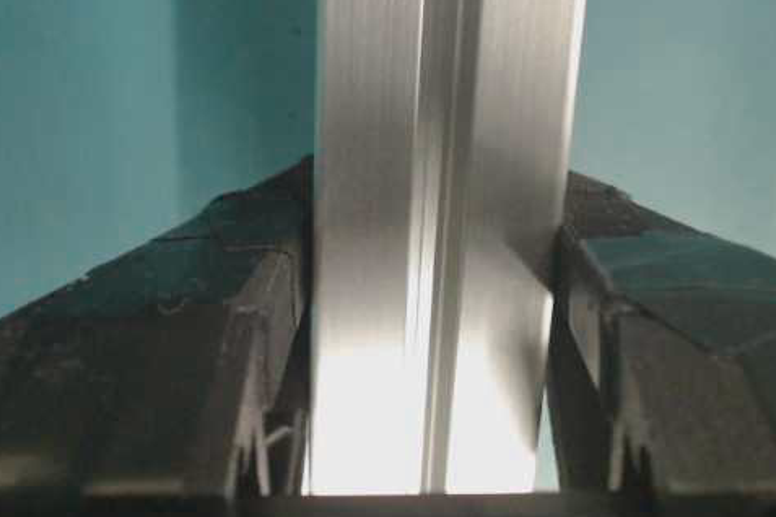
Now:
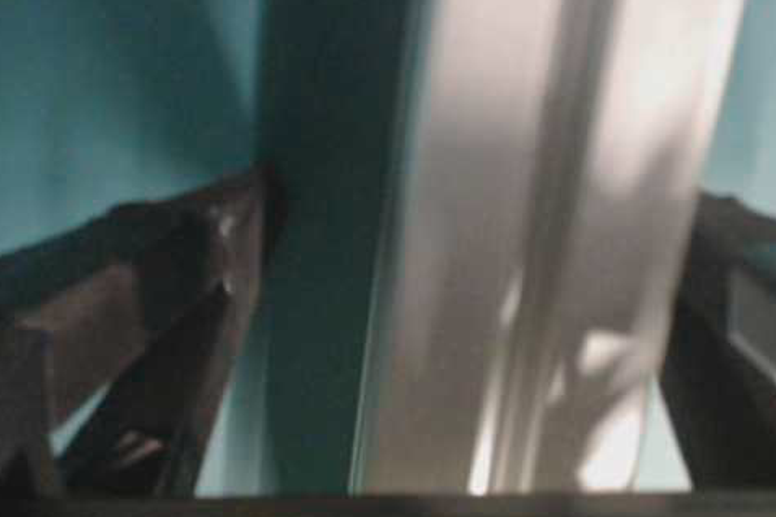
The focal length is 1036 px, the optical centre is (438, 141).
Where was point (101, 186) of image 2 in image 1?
[159, 40]
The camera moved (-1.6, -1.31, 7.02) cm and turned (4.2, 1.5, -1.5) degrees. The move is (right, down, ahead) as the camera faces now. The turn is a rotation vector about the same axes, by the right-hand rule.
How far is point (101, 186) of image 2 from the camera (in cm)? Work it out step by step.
In image 1: (159, 40)
Lens distortion: small
Corrected for the turn = (159, 40) rotated by (-4.2, -1.5, 1.5) degrees = (133, 108)
Shift in y = 108 - 186 = -78 px
Pixels from centre = 108 - 141 = -33 px
Depth = (focal length * move down - pixels from centre * move ahead) / shift = (1036 * (-1.31) - (-33) * 7.02) / (-78) = (-1357.16 - (-231.66)) / (-78) = -1125.5 / (-78) = 14.4 cm
